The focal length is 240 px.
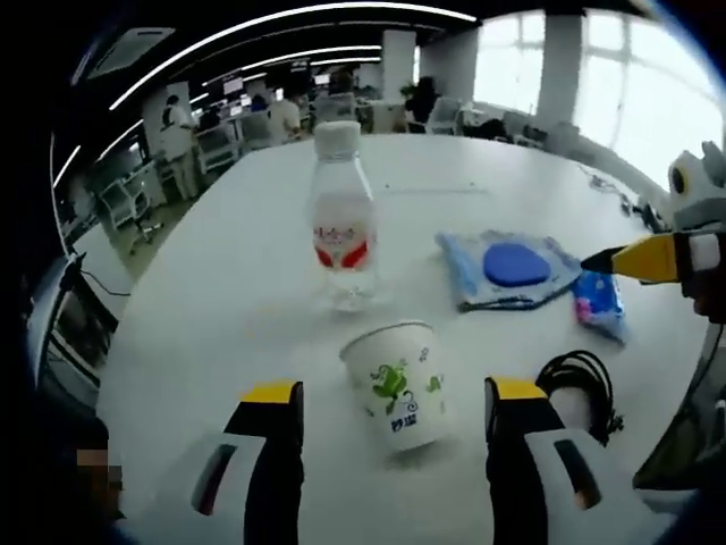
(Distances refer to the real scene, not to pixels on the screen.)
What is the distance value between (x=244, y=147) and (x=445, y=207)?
266.4 centimetres

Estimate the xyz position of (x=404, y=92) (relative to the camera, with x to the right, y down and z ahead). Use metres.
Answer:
(0.259, -2.787, 2.782)

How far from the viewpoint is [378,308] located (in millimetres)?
252

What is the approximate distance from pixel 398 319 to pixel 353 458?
14.1 centimetres

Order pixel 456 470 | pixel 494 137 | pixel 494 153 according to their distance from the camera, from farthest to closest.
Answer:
1. pixel 494 137
2. pixel 494 153
3. pixel 456 470

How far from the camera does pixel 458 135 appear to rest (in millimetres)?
2298

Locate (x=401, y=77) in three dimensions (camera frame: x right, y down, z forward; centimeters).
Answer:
(30.4, -438.4, 385.3)

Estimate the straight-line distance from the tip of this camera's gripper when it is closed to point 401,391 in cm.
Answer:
2.2

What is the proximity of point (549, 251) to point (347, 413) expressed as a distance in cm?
35.2

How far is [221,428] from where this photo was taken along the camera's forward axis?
0.147 m

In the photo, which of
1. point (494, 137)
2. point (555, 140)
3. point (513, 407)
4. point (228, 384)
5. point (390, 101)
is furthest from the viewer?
point (390, 101)

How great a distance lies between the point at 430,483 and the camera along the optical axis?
132mm

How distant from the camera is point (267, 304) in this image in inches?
9.88

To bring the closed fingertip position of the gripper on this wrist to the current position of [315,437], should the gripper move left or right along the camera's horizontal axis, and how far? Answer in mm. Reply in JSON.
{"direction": "left", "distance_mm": 54}

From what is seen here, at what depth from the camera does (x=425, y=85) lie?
199.6 centimetres

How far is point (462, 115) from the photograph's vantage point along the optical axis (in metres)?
2.186

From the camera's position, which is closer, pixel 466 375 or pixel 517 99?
pixel 466 375

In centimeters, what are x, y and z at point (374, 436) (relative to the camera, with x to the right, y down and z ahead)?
(-0.9, 12.3, 16.1)

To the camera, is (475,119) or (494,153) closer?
(494,153)

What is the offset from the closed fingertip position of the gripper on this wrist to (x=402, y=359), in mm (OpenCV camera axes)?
(12, -1, 21)

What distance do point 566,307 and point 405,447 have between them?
0.879ft

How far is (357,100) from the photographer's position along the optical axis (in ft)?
7.877

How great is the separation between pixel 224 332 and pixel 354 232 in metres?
0.190

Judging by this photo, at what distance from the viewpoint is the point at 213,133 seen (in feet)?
5.762

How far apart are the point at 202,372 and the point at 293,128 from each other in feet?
7.749

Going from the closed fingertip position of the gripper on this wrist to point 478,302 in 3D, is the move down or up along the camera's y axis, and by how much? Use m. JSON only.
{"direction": "up", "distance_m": 0.026}

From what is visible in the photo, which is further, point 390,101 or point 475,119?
point 390,101
